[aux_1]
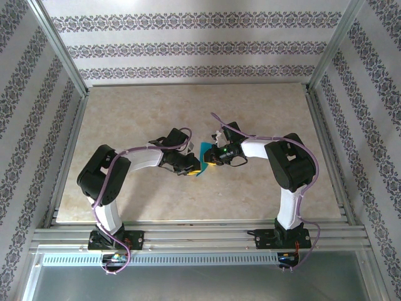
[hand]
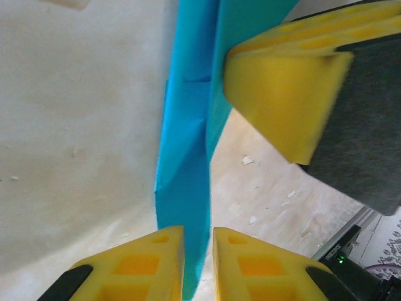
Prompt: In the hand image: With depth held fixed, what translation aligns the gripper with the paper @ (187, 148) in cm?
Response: 0.5 to the left, then 2.5 up

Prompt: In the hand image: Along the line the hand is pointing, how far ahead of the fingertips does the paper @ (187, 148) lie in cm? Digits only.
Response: 2.3

